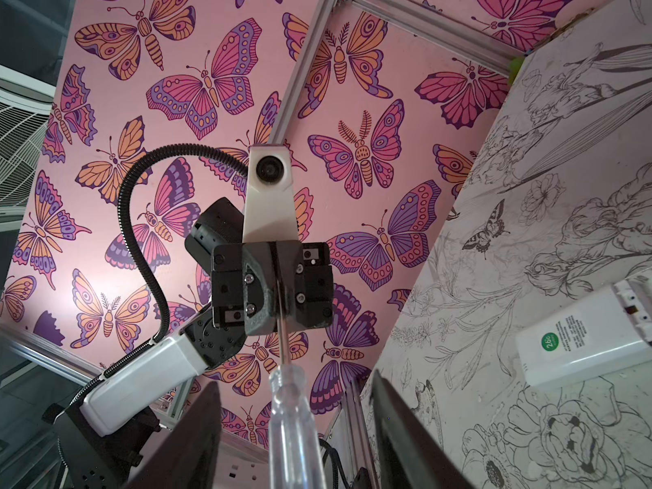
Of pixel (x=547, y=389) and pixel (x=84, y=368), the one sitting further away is pixel (x=84, y=368).
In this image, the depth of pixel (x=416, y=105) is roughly 61 cm.
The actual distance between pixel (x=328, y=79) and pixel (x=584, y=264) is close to 52 cm.
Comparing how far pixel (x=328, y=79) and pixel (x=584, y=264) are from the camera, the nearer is pixel (x=584, y=264).
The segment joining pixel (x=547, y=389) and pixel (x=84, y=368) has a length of 95 cm.
